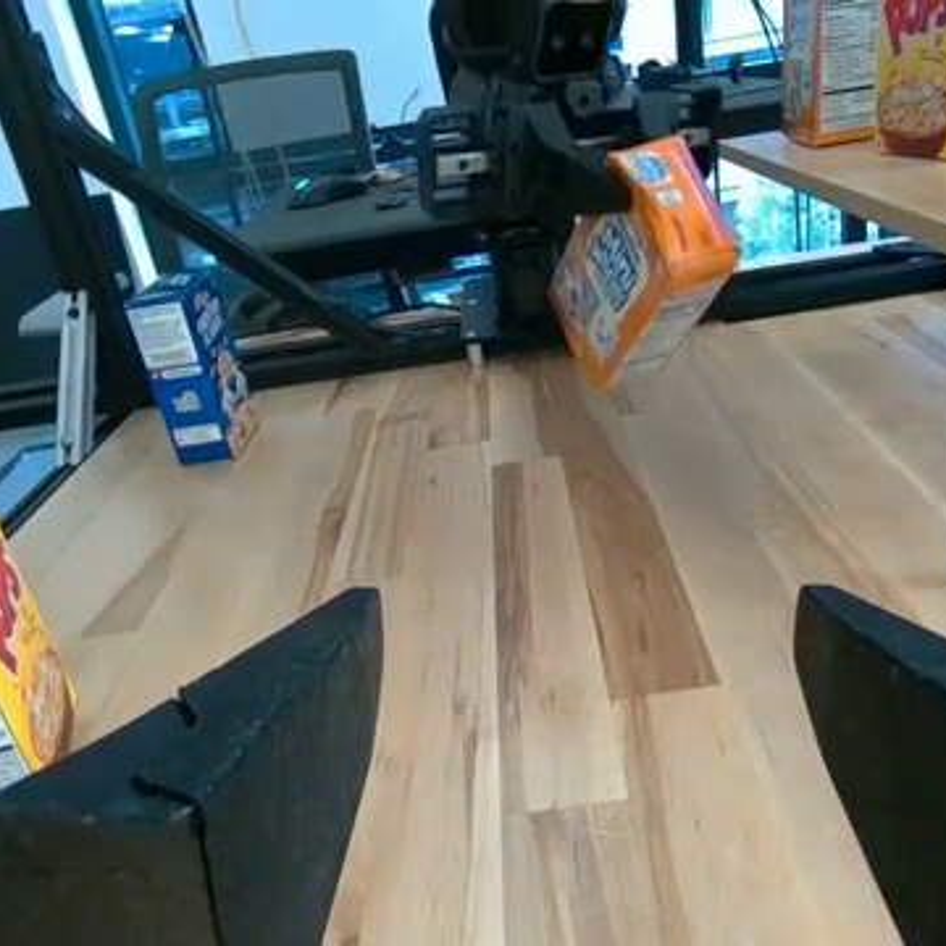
Input: If the robot picked up the blue cereal box at x=201, y=392, which horizontal direction would it need to carry it to reach the orange box at x=831, y=53?
Output: right
Input: Quick one: the blue cereal box at x=201, y=392 narrower than 0.039 m?
Output: no
Input: The orange box at x=831, y=53 stays where it is. Does the blue cereal box at x=201, y=392 need to move up or down in the image to get there?
Output: up
